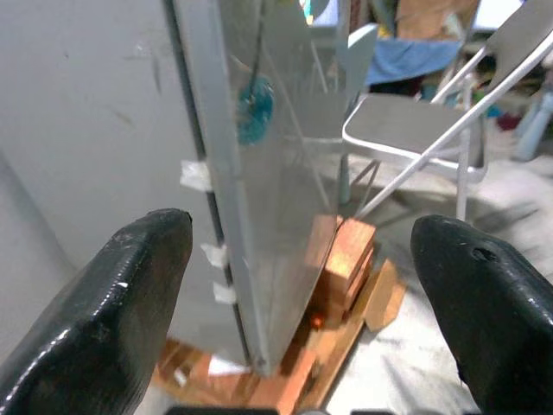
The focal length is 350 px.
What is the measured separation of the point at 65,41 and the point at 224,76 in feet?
0.557

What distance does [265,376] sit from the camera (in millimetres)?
646

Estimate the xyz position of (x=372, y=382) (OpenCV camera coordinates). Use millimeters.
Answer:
(226, 419, 834)

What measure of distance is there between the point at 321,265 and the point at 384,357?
0.296 meters

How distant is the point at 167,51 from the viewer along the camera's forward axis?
294 millimetres

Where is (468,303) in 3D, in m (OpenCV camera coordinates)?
(0.040, 0.020, 0.073)

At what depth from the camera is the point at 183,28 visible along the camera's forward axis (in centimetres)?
28.0

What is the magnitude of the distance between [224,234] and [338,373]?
23.93 inches

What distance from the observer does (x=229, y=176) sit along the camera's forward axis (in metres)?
0.363

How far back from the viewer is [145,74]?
316 millimetres

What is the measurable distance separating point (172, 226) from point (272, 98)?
13.42 inches

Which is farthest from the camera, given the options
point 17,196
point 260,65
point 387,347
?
point 387,347

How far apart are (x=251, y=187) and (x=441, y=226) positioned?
0.313m

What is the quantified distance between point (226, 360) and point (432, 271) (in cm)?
64.3

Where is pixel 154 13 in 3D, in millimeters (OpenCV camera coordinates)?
(-98, -154, 276)

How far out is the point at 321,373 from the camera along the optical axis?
0.822m

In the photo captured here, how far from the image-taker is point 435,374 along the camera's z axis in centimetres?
84.3

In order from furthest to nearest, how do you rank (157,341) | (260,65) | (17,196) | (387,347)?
(387,347)
(17,196)
(260,65)
(157,341)

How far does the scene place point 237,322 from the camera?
54.4cm

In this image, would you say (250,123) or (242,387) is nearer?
(250,123)

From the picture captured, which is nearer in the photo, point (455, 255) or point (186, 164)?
point (455, 255)

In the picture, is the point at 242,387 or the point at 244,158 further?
the point at 242,387

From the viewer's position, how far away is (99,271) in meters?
0.064
